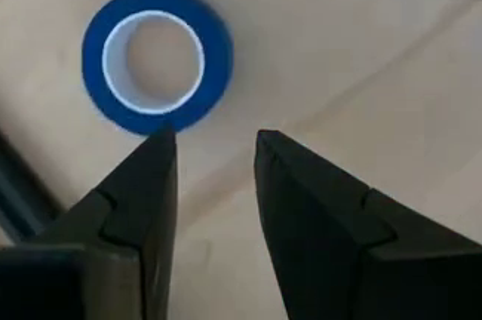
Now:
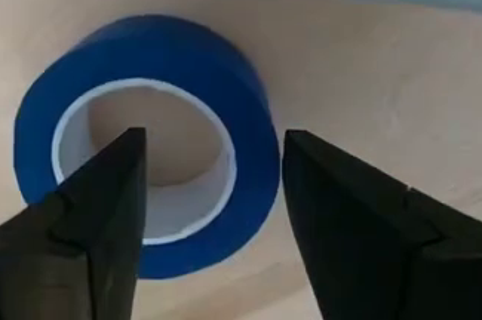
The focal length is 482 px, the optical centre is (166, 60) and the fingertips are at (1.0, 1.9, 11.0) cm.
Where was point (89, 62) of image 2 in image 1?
[120, 5]
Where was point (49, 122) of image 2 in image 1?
[99, 44]
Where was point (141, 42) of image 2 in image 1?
out of view
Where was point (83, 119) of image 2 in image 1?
[121, 44]
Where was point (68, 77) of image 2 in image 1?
[109, 15]
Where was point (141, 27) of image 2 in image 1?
out of view
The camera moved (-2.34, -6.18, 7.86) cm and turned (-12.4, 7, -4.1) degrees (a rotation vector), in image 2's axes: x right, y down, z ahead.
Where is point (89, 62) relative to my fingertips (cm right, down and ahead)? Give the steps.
In image 1: (120, 5)
Lens distortion: small
With the camera's turn undone = (120, 5) rotated by (12.4, -7, 4.1) degrees = (64, -113)
Parallax in y = -113 - 62 = -175 px
Pixels from centre = -113 - 60 = -173 px
Depth = (focal length * move down - pixels from centre * move ahead) / parallax = (482 * (-6.18) - (-173) * 7.86) / (-175) = (-2978.76 - (-1359.78)) / (-175) = -1618.98 / (-175) = 9.3 cm
Right of the camera = (x - centre x) * depth / focal length = (89 - 166) * 9.3 / 482 = -1.5 cm
Down from the camera = (y - centre y) * depth / focal length = (62 - 60) * 9.3 / 482 = 0.0 cm
From the fingertips = (right, down, depth) - fingertips = (-1.5, 0.0, 9.3) - (1.0, 1.9, 11.0) = (-2.5, -1.9, -1.7) cm
If I closed now, would that point be between the fingertips? no
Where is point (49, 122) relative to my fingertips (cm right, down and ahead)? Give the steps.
In image 1: (99, 44)
Lens distortion: small
With the camera's turn undone = (99, 44) rotated by (12.4, -7, 4.1) degrees = (39, -72)
Parallax in y = -72 - 122 = -194 px
Pixels from centre = -72 - 60 = -132 px
Depth = (focal length * move down - pixels from centre * move ahead) / parallax = (482 * (-6.18) - (-132) * 7.86) / (-194) = (-2978.76 - (-1037.52)) / (-194) = -1941.24 / (-194) = 10.0 cm
Right of the camera = (x - centre x) * depth / focal length = (49 - 166) * 10.0 / 482 = -2.4 cm
Down from the camera = (y - centre y) * depth / focal length = (122 - 60) * 10.0 / 482 = 1.3 cm
From the fingertips = (right, down, depth) - fingertips = (-2.4, 1.3, 10.0) - (1.0, 1.9, 11.0) = (-3.4, -0.6, -1.0) cm
If I closed now, would that point be between the fingertips? maybe
